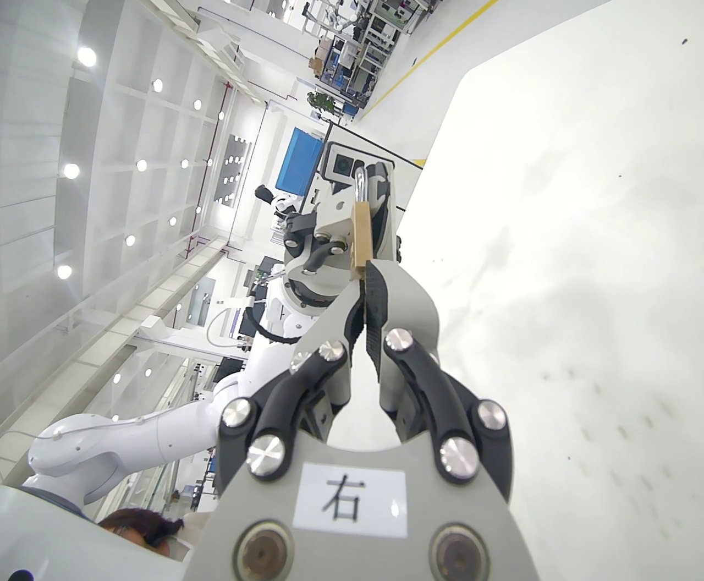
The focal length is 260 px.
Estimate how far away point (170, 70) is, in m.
3.678
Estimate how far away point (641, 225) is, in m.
0.182
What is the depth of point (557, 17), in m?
1.285
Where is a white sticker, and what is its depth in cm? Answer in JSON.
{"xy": [338, 499], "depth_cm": 5.5}
